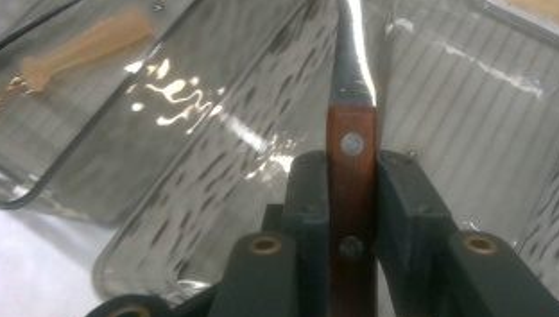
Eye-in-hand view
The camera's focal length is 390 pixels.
Is pixel (323, 299) less than 30 millimetres away from where the picture was taken? Write 1 for yes and 0 for no.
0
Which is more close to camera, pixel (473, 205) or the wooden-handled metal fork at (352, 163)?
Going with the wooden-handled metal fork at (352, 163).
So how much further back is pixel (43, 11) than pixel (25, 248), then?
Just about 46 millimetres.
Give me the difference in range between pixel (203, 219) and pixel (151, 253), the first being farther.
The gap is 33 millimetres.
